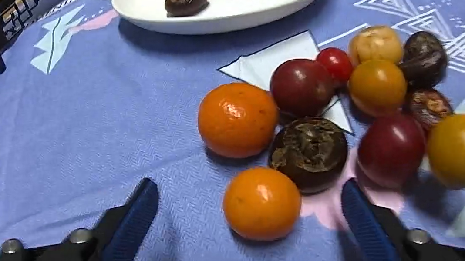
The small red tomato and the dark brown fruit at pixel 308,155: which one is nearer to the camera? the dark brown fruit
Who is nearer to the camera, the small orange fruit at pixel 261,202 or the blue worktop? the small orange fruit
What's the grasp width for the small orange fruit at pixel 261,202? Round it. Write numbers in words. four centimetres
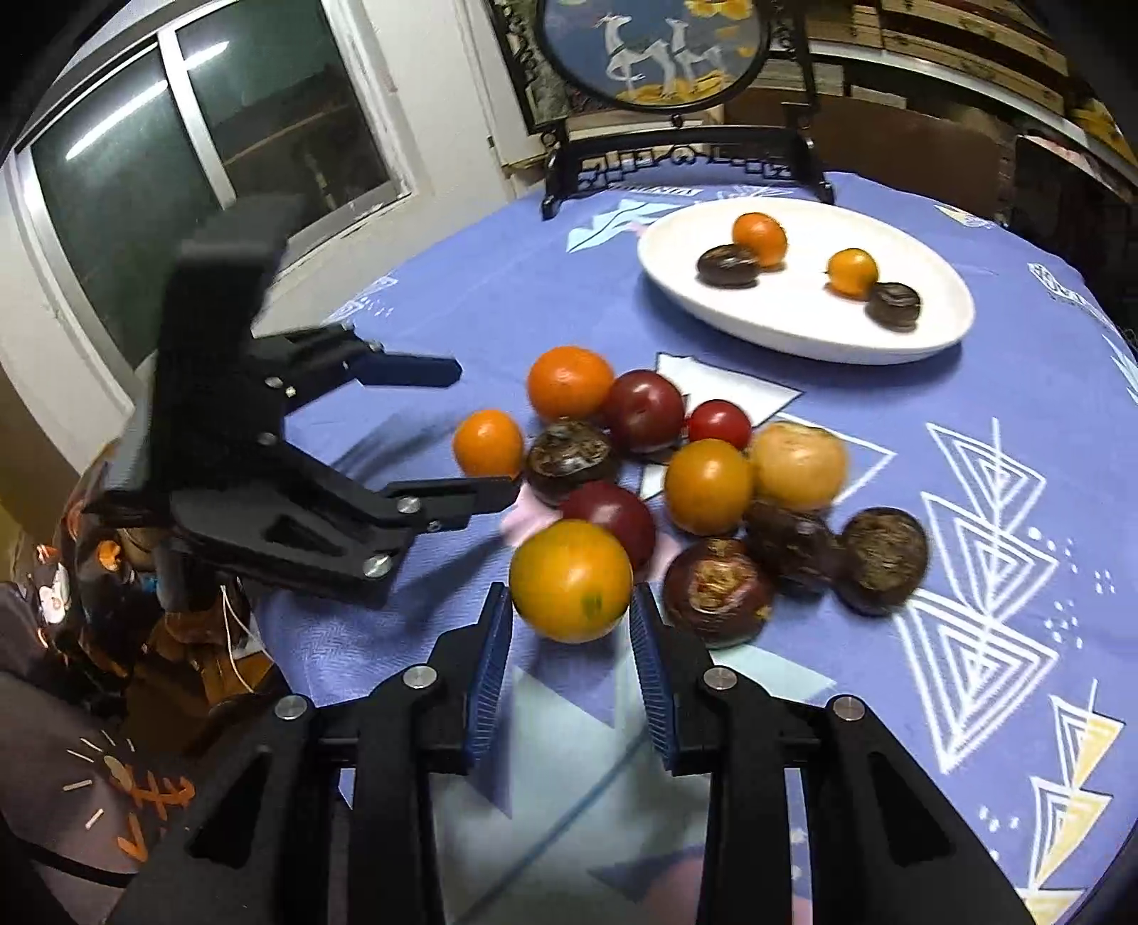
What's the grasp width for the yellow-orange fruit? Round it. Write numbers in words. three centimetres
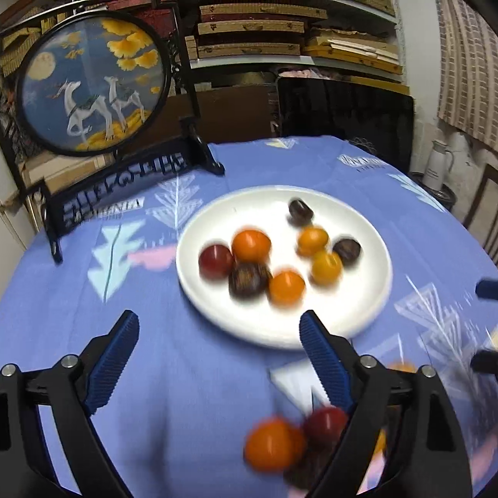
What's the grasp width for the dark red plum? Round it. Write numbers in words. four centimetres
